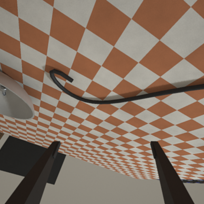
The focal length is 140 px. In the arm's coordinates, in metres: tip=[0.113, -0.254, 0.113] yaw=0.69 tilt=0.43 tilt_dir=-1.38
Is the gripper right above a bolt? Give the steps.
Bolt: pixel (3, 90)
Going straight down, the gripper lands at: (123, 75)
Error right in the image: about -0.218 m
Error up in the image: about -0.064 m
Image right, in the arm's axes = (cos(yaw), sin(yaw)) = (cos(0.69), sin(0.69)) = (0.771, 0.637)
Image up, in the arm's axes = (-sin(yaw), cos(yaw)) = (-0.637, 0.771)
Move = error right * image right + error up * image up = -0.218 * (0.771, 0.637) + (-0.064) * (-0.637, 0.771) = (-0.127, -0.188) m
Goal = tip + move = (0.113, -0.254) + (-0.127, -0.188) = (-0.014, -0.442) m
Length of the move = sqrt((-0.127)^2 + (-0.188)^2) = 0.227 m
Lined up (within 0.02 m)? 0.227 >= 0.02, so no
